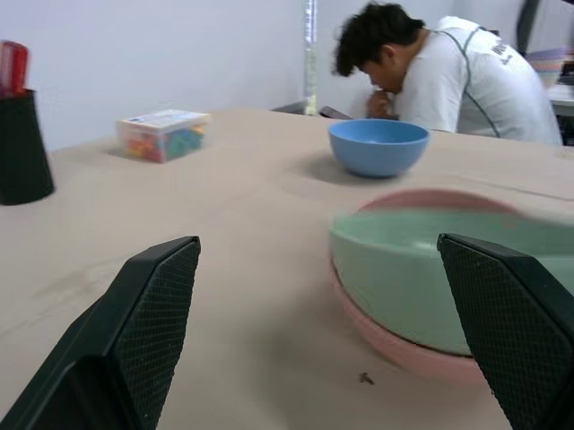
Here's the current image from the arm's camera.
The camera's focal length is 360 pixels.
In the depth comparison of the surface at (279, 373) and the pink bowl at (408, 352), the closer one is the pink bowl at (408, 352).
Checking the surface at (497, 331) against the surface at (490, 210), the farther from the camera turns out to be the surface at (490, 210).
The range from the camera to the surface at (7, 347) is 9.1 in.
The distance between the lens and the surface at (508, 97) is 33.8 in.
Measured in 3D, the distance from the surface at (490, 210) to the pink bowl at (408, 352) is 5.7 in.
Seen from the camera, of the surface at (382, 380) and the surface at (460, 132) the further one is the surface at (460, 132).
